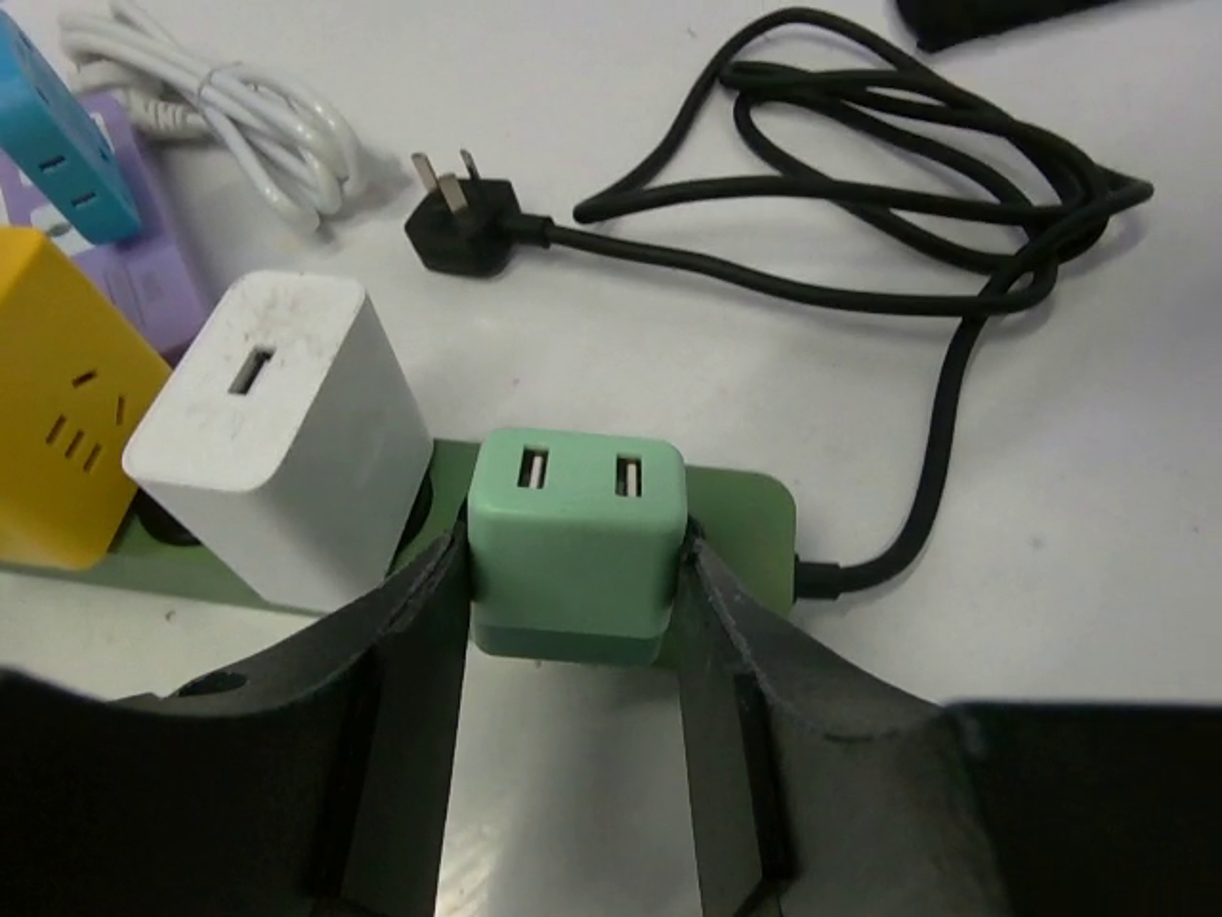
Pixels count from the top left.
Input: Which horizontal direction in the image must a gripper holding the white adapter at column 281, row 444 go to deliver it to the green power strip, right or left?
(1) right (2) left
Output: 1
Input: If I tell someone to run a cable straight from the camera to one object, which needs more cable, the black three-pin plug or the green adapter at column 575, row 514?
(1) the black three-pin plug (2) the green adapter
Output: 1
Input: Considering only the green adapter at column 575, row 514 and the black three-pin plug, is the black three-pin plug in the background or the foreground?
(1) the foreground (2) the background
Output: 2
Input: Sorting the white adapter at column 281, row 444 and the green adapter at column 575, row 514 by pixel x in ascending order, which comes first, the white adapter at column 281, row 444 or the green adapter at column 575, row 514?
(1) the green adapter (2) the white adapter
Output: 2
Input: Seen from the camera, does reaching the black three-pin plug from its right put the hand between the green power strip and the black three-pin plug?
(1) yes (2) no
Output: 1
